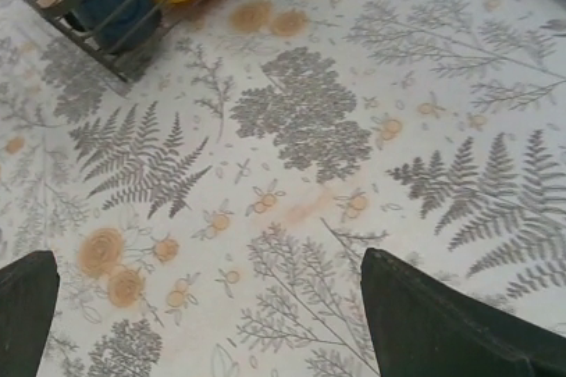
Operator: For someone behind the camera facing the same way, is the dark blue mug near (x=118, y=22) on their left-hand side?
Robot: yes
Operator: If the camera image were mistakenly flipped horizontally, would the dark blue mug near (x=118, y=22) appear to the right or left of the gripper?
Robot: right
